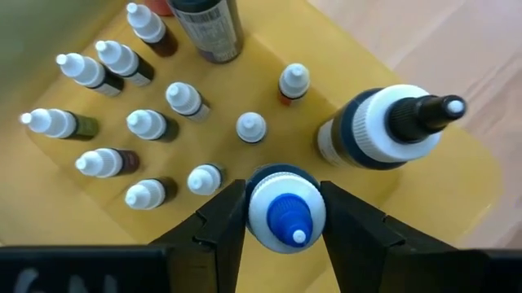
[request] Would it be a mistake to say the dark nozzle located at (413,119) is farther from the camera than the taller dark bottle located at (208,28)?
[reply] Yes
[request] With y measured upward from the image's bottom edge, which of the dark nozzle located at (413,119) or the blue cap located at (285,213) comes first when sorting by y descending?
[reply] The dark nozzle
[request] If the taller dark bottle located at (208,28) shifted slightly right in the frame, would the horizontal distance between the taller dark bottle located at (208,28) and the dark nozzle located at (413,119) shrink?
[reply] Yes
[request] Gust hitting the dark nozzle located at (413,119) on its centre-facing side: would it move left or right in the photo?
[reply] Right
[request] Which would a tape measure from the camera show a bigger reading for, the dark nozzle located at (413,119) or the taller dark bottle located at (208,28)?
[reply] The taller dark bottle
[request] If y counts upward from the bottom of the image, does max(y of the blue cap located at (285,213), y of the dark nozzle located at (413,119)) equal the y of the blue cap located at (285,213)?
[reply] No
